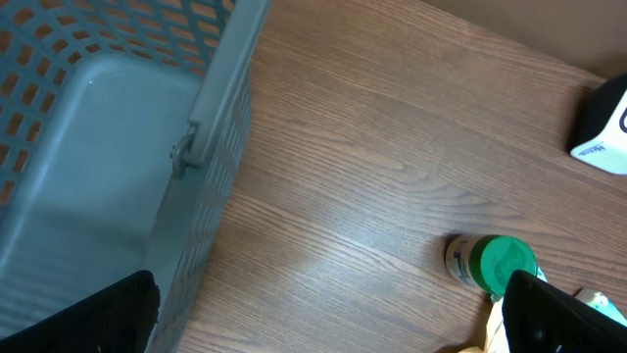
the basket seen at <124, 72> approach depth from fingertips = 14.6 inches.
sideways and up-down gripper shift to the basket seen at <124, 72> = Left 10.0 inches, then up 0.5 inches.
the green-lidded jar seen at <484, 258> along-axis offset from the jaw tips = 6.2 inches.
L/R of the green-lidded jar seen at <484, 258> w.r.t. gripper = Right.
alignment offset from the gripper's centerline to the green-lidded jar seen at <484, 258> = Right 6.1 inches, then down 4.8 inches.
